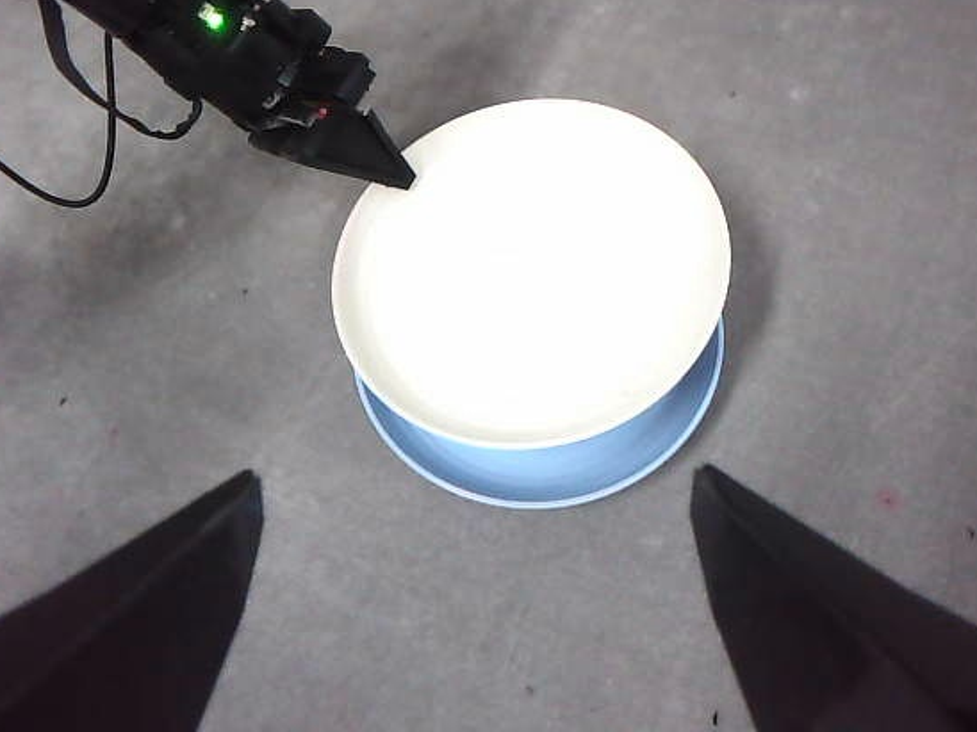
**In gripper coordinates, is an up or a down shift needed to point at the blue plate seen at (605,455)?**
To aim directly at the blue plate seen at (605,455), the end effector must shift, in its own frame, down.

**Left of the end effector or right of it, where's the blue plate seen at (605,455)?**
The lateral correction needed for the blue plate seen at (605,455) is to the right.

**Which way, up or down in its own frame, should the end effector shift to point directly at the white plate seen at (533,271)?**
In the tool frame, pointing straight at the white plate seen at (533,271) requires the gripper to move down.

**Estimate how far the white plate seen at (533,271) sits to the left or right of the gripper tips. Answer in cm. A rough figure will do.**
The off-center distance of the white plate seen at (533,271) from the gripper centerline is 3 centimeters right.

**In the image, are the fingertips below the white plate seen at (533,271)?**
Yes.

